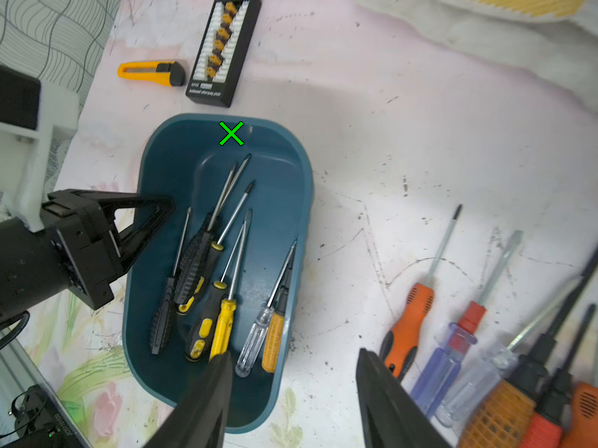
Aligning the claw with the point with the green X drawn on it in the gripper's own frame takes 59 millimeters to the left and 51 millimeters up.
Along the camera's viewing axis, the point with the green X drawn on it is 243 millimeters out.
